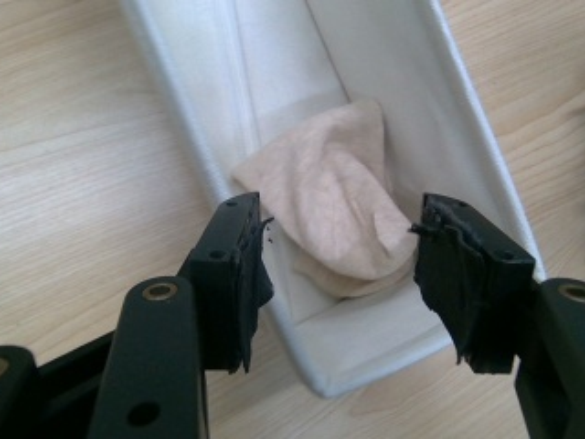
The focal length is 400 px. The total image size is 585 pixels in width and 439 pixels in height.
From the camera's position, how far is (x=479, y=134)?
16.4 centimetres

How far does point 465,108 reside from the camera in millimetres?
167

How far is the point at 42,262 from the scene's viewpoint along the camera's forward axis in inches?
8.11

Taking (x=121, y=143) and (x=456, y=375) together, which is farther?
(x=456, y=375)

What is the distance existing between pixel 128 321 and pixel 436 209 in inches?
3.01

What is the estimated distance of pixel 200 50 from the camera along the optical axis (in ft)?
0.747

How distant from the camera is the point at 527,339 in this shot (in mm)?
73

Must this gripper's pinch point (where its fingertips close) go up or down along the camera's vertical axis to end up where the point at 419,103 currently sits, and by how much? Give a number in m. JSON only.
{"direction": "up", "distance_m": 0.058}

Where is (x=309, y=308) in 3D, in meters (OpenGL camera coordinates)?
(0.010, -0.051, -0.229)

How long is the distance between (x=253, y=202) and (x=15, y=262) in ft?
0.537

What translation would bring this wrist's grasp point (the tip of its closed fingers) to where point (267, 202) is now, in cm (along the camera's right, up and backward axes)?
(-2.5, 1.1, -9.8)

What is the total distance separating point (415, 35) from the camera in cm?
17.6

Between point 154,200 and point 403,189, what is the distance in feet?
0.452

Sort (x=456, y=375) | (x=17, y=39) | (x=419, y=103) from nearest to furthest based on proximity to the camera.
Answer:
(x=419, y=103), (x=17, y=39), (x=456, y=375)

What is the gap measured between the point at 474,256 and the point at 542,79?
0.278 meters

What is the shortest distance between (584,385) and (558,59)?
0.323 metres

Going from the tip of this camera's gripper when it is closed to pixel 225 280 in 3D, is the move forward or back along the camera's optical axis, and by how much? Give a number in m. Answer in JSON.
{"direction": "back", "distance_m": 0.036}

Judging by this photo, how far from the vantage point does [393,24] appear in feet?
0.608

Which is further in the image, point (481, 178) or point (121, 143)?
point (121, 143)

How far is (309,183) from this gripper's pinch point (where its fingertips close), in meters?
0.096

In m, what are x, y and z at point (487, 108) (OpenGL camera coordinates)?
(0.137, 0.078, -0.274)

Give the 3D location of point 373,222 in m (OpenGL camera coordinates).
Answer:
(0.041, -0.001, -0.201)

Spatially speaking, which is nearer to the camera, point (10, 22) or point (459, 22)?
point (10, 22)

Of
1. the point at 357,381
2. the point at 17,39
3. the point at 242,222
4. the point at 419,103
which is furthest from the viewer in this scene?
the point at 17,39

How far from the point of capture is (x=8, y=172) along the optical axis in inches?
8.07

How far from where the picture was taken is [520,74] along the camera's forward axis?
0.926 feet
